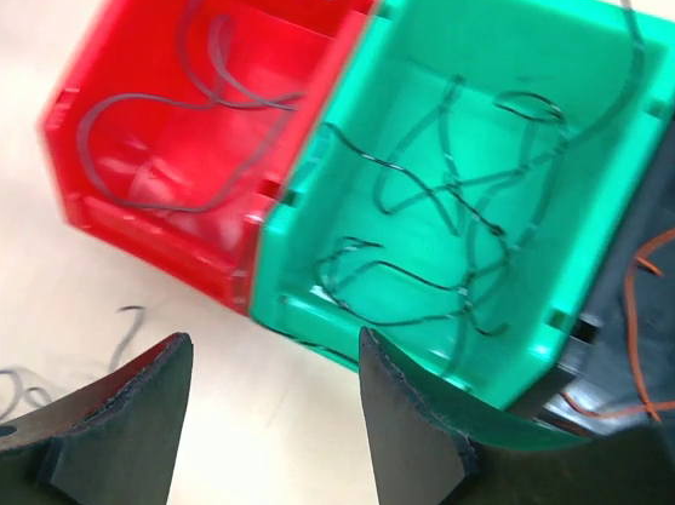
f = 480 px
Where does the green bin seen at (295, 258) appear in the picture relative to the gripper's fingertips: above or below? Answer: Above
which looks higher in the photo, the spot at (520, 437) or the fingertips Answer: The fingertips
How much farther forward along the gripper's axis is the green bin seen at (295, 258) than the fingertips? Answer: 2.7 inches
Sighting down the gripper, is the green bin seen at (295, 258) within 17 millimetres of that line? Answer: No
